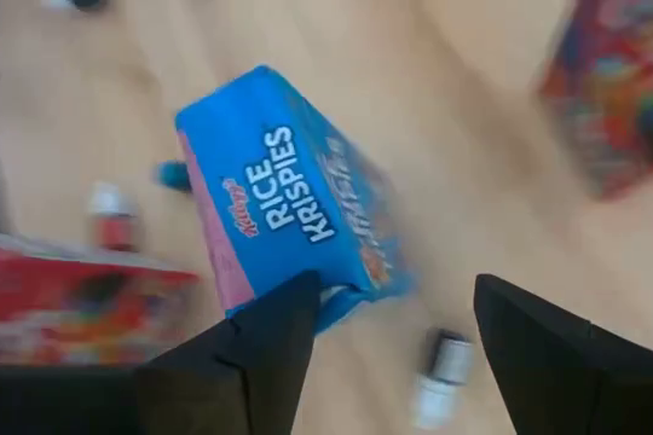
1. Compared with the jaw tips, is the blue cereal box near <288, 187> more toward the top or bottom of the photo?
top
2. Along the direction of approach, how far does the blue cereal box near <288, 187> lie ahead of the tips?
~0.7 centimeters
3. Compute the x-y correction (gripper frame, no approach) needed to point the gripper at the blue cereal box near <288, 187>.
3.2 centimeters left / 2.6 centimeters up
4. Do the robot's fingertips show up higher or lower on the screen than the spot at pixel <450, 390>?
higher
